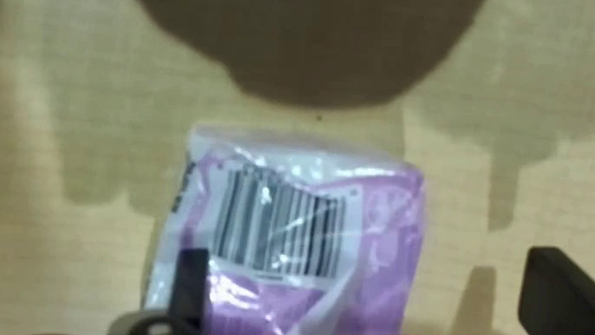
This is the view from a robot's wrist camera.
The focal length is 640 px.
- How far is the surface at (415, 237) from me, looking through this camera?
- The surface at (415, 237) is at a depth of 15.8 cm.
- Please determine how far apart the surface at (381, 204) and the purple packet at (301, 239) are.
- Going straight from the surface at (381, 204) to the purple packet at (301, 239) covers 2.1 cm.
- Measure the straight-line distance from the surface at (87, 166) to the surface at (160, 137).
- A straight line from the surface at (87, 166) to the surface at (160, 137) would be 2.0 cm long.
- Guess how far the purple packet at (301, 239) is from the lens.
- The distance from the camera to the purple packet at (301, 239) is 15.2 cm.
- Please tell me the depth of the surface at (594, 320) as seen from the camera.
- By my estimate, the surface at (594, 320) is 13.2 cm from the camera.
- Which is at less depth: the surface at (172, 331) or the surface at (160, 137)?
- From the camera's viewpoint, the closer of the surface at (172, 331) and the surface at (160, 137) is the surface at (172, 331).
